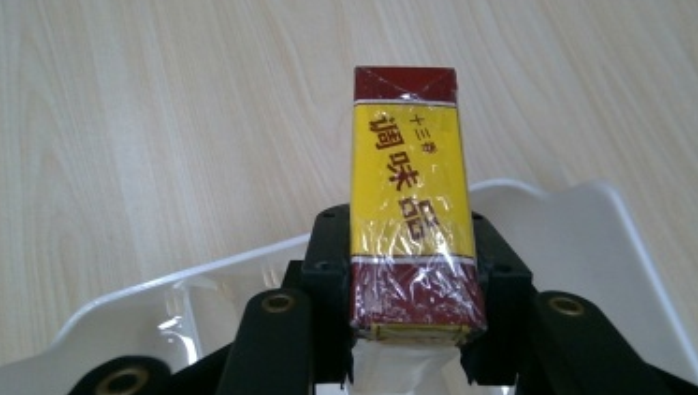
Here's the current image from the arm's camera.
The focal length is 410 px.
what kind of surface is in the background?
it's a pale surface with a light wood grain pattern.
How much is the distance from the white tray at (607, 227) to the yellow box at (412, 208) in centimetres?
11.8 centimetres or so.
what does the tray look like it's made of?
shiny white plastic
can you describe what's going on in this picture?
a black gripper is holding a small yellow and dark red box with chinese writing on it, wrapped in clear film. behind and below it is a white tray with raised edges. everything is seen against a light, wood-look surface.
